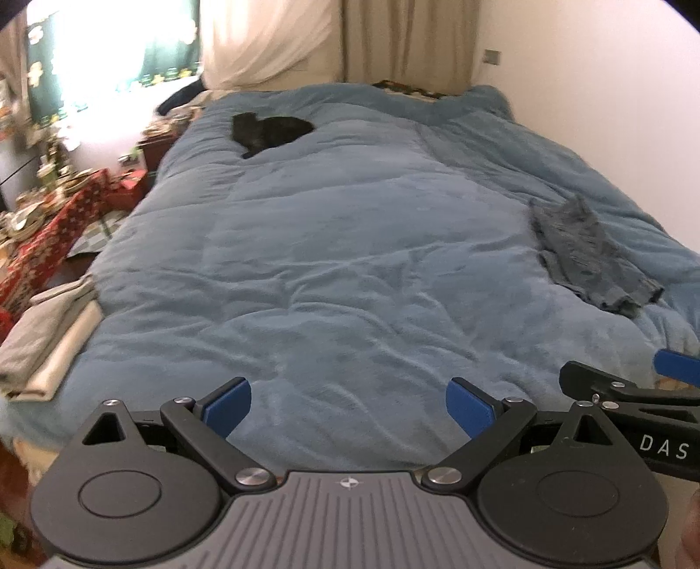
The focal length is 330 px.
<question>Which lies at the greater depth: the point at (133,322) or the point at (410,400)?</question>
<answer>the point at (133,322)</answer>
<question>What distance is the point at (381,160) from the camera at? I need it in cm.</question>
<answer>84.0 cm</answer>
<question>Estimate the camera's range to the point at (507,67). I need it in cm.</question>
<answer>124.5 cm</answer>
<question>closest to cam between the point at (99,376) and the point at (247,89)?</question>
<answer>the point at (99,376)</answer>
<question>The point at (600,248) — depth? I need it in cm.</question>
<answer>56.3 cm</answer>
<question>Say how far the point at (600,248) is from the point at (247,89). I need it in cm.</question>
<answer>191.3 cm</answer>
